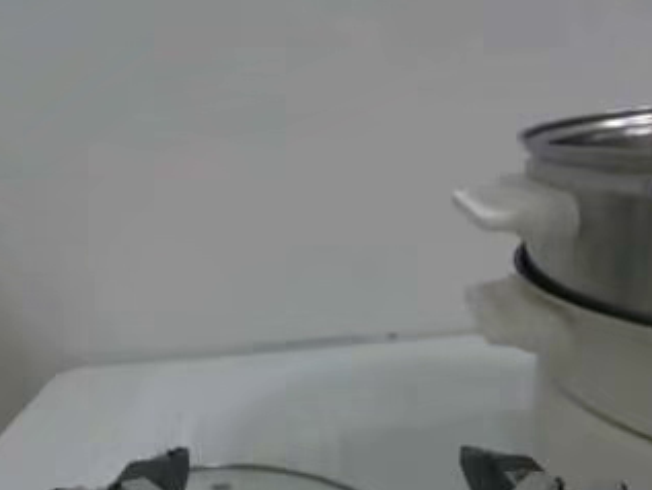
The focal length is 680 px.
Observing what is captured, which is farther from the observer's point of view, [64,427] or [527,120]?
[527,120]

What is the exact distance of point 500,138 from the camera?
0.654 metres

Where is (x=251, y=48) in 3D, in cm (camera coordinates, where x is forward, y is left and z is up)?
(62.9, 6.8, 17.8)

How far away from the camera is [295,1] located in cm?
62.1

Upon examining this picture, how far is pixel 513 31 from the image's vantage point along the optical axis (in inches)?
24.88

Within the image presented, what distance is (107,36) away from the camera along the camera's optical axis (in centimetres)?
62.3

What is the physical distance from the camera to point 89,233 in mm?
663

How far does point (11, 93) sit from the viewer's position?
2.072ft

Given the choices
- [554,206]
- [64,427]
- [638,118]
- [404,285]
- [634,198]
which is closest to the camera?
[634,198]

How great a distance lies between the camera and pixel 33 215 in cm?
65.8

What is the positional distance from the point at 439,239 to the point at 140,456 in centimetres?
34.8

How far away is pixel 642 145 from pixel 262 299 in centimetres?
37.3

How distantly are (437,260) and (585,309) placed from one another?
368 mm

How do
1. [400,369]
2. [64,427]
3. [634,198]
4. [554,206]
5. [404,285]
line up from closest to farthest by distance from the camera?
[634,198] → [554,206] → [64,427] → [400,369] → [404,285]

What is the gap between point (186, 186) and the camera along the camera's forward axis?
65.6 centimetres

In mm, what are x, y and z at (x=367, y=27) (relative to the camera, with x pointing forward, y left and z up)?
(628, -36, 194)

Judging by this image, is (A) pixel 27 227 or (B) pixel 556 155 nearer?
(B) pixel 556 155

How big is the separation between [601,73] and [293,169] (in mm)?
296

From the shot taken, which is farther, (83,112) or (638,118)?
(83,112)

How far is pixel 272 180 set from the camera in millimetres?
657

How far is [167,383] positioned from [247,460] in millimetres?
172

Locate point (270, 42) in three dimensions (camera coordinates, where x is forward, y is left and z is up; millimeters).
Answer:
(628, 51, 182)

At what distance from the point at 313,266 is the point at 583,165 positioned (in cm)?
39.3
